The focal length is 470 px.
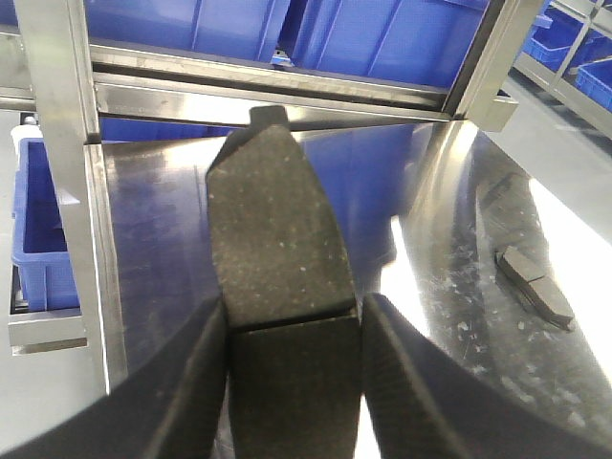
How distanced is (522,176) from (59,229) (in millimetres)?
897

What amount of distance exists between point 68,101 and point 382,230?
1.294 feet

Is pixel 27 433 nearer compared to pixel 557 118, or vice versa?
pixel 27 433

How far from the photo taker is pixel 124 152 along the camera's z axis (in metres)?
0.588

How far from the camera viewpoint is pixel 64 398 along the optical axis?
109.3 cm

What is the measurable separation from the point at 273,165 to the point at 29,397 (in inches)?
47.62

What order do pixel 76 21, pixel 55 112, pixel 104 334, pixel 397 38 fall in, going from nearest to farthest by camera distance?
pixel 104 334, pixel 76 21, pixel 55 112, pixel 397 38

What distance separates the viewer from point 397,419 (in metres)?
0.082

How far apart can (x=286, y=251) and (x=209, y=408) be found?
3.8 cm

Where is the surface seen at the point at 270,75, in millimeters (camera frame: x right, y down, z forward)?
(-34, -195, 681)

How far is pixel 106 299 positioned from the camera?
42.6cm

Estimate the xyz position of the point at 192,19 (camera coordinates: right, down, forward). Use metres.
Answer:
(-0.136, -0.258, 0.643)

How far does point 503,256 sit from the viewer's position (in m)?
0.547

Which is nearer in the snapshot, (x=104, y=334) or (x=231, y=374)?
(x=231, y=374)

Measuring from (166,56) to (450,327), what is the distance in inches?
18.50

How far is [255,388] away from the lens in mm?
113

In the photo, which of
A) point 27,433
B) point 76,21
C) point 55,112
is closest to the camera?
point 76,21

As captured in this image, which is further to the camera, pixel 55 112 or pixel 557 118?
pixel 557 118

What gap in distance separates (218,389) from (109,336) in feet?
1.103

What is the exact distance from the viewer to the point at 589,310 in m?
0.522

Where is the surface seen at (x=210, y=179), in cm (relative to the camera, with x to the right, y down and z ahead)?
(-2.0, -0.8, 11.6)

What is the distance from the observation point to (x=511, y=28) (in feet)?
2.341

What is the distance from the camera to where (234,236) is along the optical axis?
114 mm
